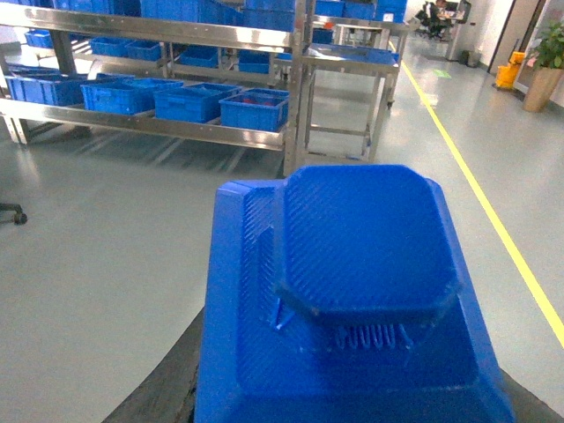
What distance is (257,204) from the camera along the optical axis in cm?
7.0

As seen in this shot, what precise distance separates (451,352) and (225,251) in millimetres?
44

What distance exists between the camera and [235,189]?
7.1 cm

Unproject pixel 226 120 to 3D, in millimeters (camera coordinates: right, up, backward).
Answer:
(-385, 599, -2126)

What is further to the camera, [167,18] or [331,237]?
[167,18]

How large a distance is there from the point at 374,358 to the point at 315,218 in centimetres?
2.6

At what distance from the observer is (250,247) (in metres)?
0.066

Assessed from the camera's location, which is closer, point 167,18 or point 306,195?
point 306,195

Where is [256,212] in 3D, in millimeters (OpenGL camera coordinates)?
(-7, 1, -69)

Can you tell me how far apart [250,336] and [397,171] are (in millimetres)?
40

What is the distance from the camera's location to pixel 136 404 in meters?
0.063

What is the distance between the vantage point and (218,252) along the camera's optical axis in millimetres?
65

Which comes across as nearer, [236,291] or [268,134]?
[236,291]

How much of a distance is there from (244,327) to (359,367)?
21 mm

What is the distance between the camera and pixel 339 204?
63mm

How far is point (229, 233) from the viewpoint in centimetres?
6.6

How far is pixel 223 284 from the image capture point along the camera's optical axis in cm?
6.3
